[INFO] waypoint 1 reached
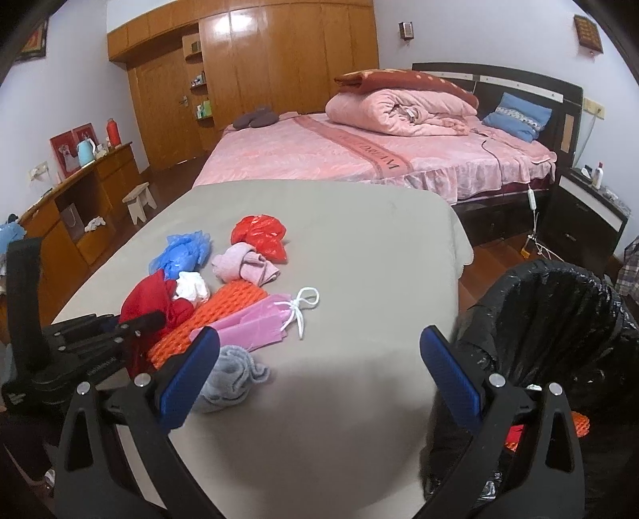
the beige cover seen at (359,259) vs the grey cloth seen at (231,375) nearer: the grey cloth
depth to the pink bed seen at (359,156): 77.1 cm
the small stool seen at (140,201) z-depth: 158.6 cm
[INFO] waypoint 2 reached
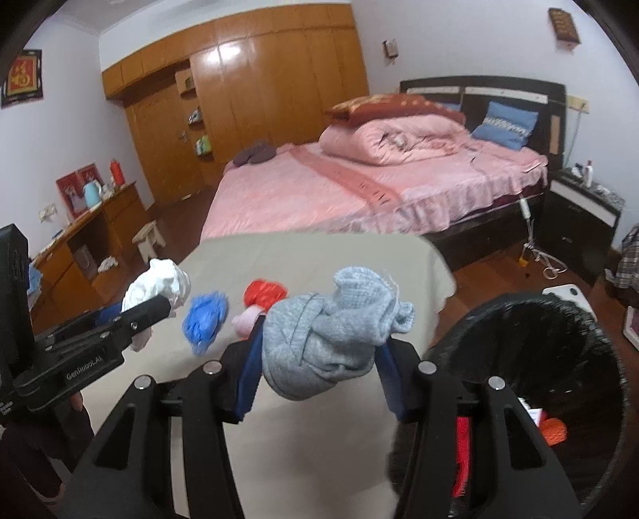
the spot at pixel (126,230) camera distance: 170.3 cm
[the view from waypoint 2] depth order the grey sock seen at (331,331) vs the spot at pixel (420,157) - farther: the spot at pixel (420,157)
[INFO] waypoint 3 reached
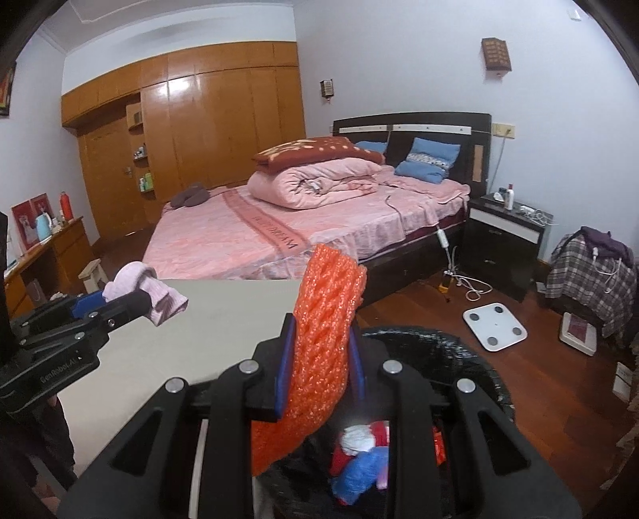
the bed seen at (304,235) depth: 99.0 cm
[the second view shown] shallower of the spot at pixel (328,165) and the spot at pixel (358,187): the spot at pixel (358,187)
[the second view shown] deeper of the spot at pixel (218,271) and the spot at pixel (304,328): the spot at pixel (218,271)
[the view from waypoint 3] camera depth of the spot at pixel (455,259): 138.5 cm
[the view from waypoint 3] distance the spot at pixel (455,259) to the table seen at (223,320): 140.3 cm
